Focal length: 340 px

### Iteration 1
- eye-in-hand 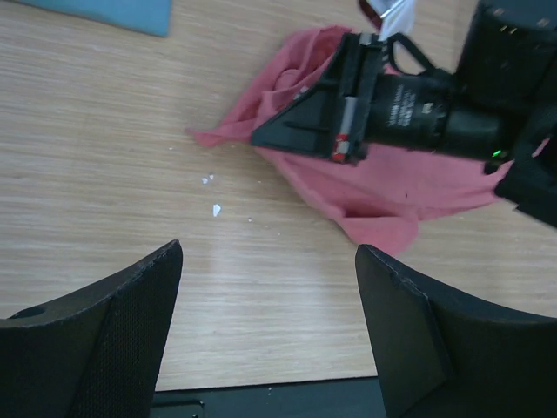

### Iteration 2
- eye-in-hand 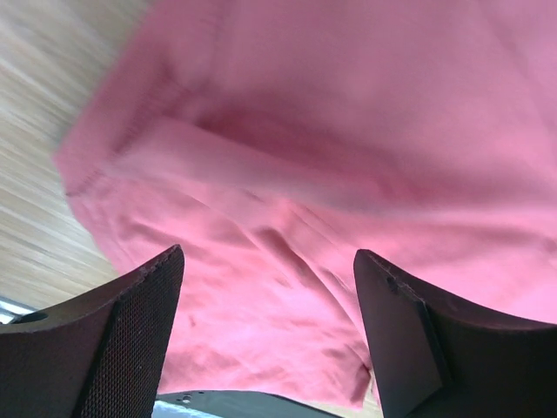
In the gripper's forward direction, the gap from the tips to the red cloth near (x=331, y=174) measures 3 centimetres.
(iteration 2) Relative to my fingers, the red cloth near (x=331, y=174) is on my right.
